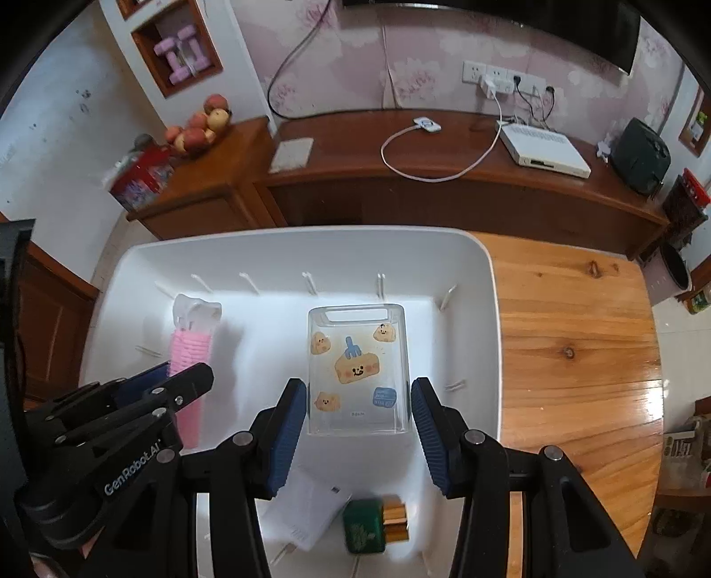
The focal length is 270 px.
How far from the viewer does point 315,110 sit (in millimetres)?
846

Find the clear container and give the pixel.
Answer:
(358, 369)

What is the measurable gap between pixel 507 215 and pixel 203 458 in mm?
1020

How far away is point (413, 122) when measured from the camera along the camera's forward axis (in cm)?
77.7

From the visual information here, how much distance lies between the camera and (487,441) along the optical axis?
0.070 metres

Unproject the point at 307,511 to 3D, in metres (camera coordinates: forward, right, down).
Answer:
(0.152, -0.037, 0.136)

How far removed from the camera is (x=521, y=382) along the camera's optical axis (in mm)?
195

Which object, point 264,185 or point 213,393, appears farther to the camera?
point 264,185

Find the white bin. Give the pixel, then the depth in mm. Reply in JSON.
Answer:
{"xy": [489, 311], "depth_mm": 138}

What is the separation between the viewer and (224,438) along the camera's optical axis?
0.200 metres

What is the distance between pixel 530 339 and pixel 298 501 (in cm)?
22.6

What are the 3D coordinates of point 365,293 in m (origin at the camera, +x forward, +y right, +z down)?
(0.231, 0.004, -0.017)

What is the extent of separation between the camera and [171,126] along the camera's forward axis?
0.698 m

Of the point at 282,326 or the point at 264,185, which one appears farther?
the point at 264,185

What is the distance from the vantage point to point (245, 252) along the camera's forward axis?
18.9 cm

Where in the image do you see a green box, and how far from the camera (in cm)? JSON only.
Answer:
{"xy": [363, 525], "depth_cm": 13.6}

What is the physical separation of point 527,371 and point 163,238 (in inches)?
44.30

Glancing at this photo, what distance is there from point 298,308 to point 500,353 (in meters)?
0.170

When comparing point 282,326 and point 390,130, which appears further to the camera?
point 390,130

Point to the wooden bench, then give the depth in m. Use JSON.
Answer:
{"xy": [578, 347], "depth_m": 0.197}

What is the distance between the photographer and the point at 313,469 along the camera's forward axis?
186 millimetres
